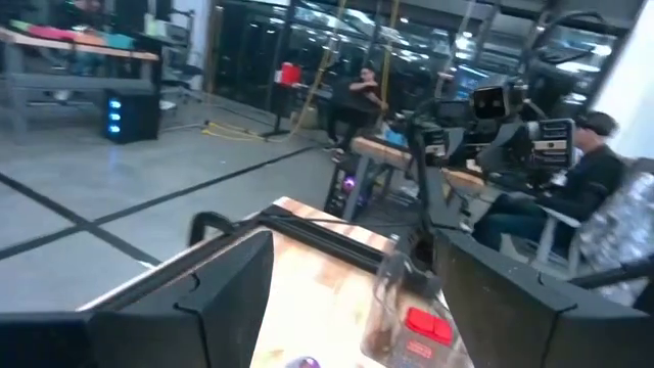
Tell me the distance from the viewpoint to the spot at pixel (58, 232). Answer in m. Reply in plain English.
Depth: 1.88 m.
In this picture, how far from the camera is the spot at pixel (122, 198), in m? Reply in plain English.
2.39 m from the camera.
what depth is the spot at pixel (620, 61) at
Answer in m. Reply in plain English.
Depth: 3.05 m.
